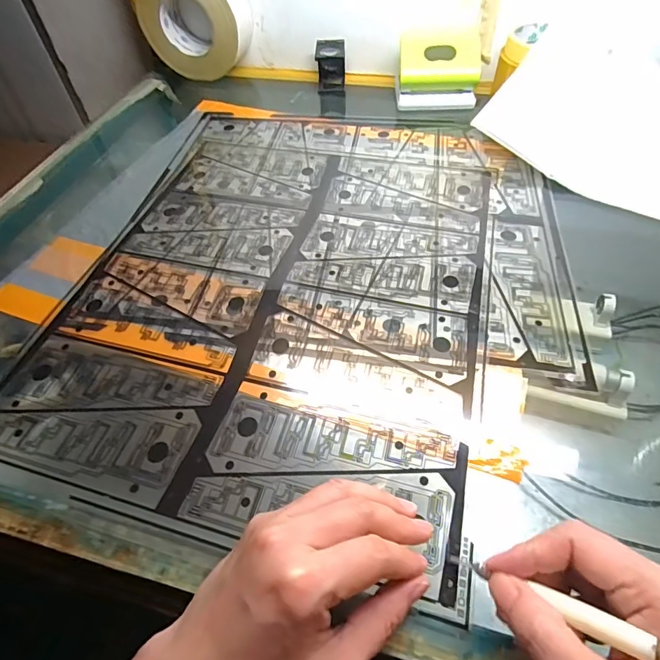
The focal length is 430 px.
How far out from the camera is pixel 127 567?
24.6 cm

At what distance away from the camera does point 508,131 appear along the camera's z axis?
0.446 m

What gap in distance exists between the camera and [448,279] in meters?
0.361

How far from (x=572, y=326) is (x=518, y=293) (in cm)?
4.7

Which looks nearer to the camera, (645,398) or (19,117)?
(645,398)

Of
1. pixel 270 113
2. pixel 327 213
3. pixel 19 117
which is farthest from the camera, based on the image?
pixel 19 117

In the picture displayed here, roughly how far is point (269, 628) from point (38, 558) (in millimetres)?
1392

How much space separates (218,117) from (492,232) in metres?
0.391

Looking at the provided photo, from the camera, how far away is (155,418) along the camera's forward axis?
0.297 m

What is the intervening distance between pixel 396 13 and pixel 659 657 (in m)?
0.674

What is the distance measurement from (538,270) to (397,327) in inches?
5.41

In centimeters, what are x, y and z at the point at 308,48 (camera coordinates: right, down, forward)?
(-3.1, -40.1, 58.9)

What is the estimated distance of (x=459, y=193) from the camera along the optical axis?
1.415 ft

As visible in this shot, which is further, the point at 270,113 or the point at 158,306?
the point at 270,113

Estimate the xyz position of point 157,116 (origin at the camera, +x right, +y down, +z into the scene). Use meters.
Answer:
(-0.269, -0.332, 0.648)

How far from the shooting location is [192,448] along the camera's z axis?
284mm

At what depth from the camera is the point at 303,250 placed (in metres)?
0.390

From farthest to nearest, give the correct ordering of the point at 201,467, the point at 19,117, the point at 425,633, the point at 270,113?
the point at 19,117, the point at 270,113, the point at 201,467, the point at 425,633

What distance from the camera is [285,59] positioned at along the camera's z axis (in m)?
0.613

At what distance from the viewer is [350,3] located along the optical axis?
1.824 ft

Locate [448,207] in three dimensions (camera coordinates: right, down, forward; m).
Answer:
(0.118, -0.122, 0.420)

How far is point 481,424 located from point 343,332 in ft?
0.386
